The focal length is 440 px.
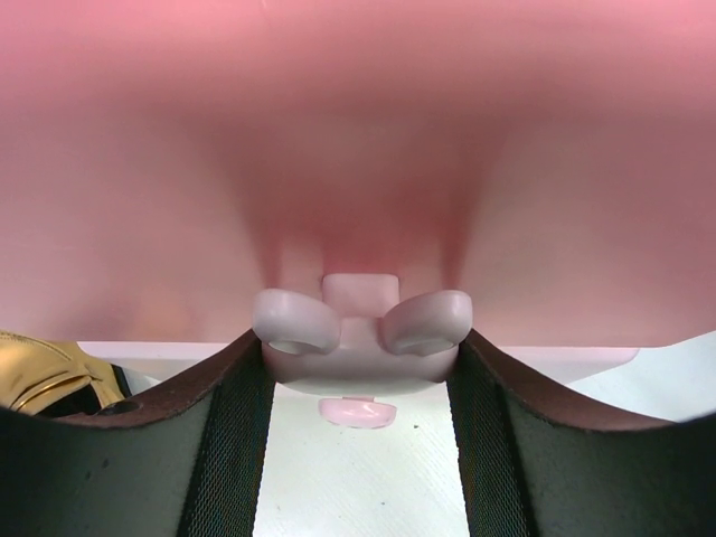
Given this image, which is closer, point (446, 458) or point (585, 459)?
point (585, 459)

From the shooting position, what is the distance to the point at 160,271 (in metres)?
0.13

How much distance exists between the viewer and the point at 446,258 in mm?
116

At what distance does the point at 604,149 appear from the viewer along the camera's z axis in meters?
0.07

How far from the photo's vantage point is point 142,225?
0.10m

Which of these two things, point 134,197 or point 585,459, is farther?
point 134,197

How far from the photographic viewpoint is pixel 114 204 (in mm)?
93

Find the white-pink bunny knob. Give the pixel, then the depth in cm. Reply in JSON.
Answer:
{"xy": [358, 337], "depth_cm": 11.3}

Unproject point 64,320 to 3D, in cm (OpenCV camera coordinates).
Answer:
(-12.1, 2.0, 17.5)

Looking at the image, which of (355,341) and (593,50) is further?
(355,341)

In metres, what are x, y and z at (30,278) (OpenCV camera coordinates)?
(-0.102, 0.002, 0.132)

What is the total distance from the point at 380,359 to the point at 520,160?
0.06 m

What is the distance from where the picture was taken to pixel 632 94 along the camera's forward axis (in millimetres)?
65

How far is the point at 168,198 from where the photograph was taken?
0.09 metres

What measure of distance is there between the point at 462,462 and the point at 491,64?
0.10 m

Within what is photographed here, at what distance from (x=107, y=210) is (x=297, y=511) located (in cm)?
42.6

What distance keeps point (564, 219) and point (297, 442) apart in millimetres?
428

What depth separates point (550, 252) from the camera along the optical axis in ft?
0.37
